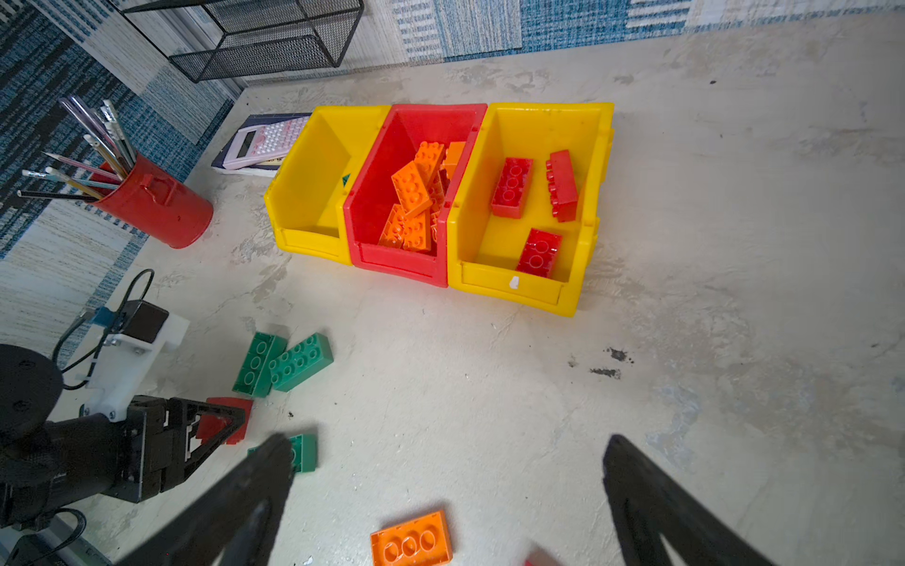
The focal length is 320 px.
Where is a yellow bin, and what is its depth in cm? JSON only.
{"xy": [523, 130], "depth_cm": 33.3}
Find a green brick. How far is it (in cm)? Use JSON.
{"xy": [306, 358], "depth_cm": 34.4}
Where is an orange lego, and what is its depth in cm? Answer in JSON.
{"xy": [413, 543], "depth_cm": 25.9}
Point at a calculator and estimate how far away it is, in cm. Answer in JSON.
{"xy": [262, 142], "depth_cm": 52.6}
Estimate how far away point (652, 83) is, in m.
0.381
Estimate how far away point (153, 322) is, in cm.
28.1
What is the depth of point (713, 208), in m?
0.302
